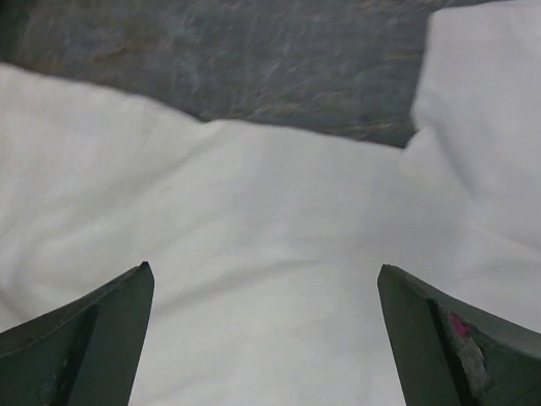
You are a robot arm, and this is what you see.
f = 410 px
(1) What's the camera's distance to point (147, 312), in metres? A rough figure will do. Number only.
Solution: 0.14
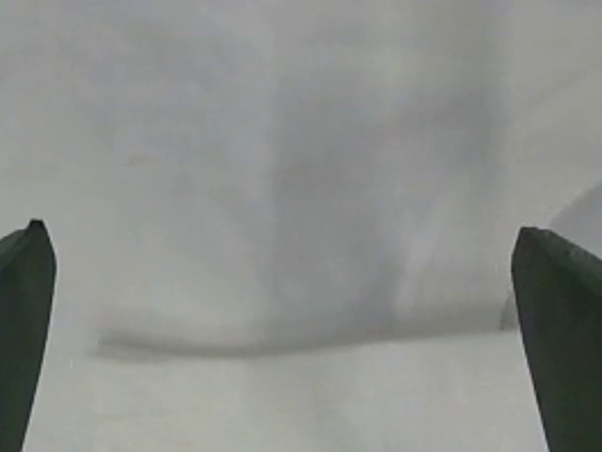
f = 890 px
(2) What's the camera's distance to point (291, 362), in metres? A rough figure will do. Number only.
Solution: 0.25
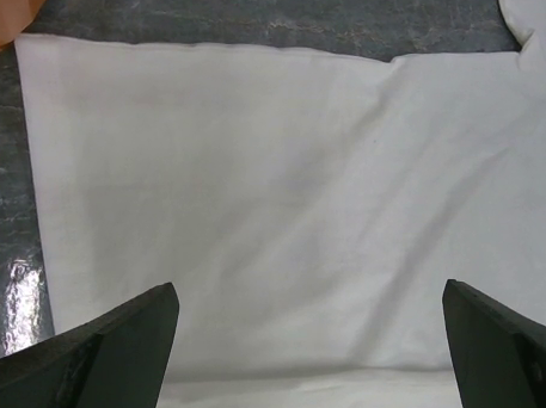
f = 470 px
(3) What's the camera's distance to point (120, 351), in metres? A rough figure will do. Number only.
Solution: 0.11
